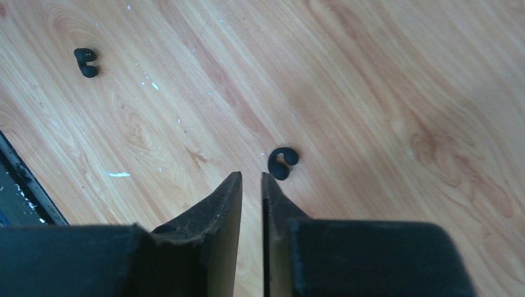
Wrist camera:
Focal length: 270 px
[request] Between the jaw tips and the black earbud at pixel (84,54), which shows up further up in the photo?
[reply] The black earbud at pixel (84,54)
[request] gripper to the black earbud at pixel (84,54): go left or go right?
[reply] Left
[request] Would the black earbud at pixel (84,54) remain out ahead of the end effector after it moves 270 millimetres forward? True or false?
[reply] False
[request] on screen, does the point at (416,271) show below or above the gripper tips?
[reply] Below
